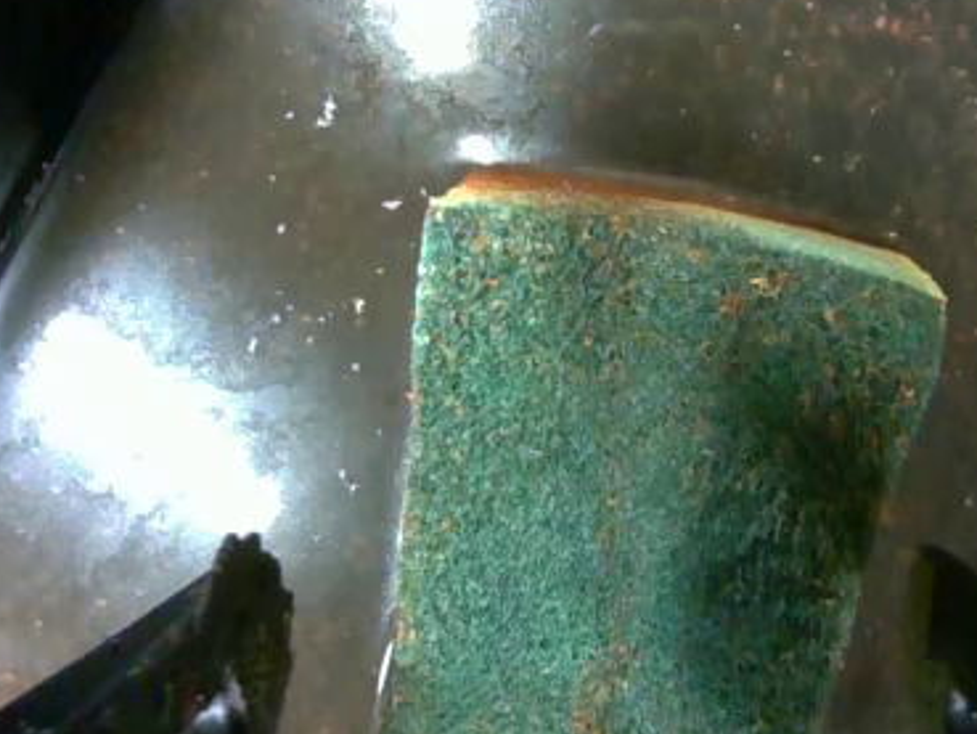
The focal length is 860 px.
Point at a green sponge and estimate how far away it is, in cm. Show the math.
Pixel: (679, 351)
Endpoints: (409, 464), (876, 501)
Size in pixels = sqrt((876 - 409)**2 + (501 - 464)**2) = 468 px
True size ~ 5.3 cm
Depth = focal length * true size / size in pixels = 860 * 5.3 / 468 = 9.7 cm
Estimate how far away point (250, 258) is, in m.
0.118
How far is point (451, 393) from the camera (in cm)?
9.5
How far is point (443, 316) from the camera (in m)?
0.094
